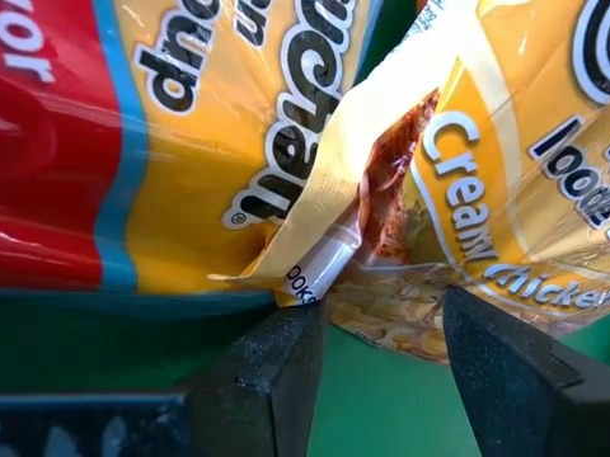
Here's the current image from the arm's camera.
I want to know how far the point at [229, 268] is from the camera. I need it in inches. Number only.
3.0
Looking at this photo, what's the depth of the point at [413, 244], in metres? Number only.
0.081
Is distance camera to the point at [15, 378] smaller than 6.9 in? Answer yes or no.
Yes.
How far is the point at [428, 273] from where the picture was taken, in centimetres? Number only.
8.8
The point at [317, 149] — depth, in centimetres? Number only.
7.2
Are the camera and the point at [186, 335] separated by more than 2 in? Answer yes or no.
Yes.
